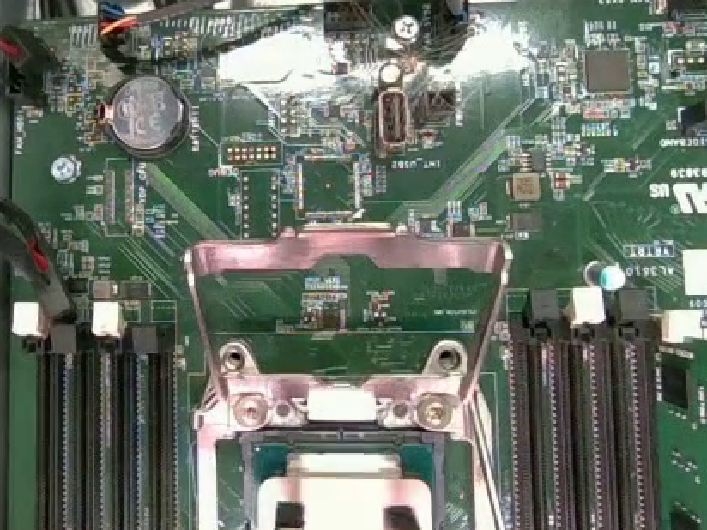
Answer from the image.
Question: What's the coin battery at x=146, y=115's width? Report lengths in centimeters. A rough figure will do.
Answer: about 2 cm

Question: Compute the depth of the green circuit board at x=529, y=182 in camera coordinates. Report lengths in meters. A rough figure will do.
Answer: about 0.18 m

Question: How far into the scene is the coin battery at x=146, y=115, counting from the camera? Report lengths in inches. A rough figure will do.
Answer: about 7 in

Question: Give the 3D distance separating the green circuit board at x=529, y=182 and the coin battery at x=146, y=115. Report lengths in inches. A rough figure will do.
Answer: about 4 in

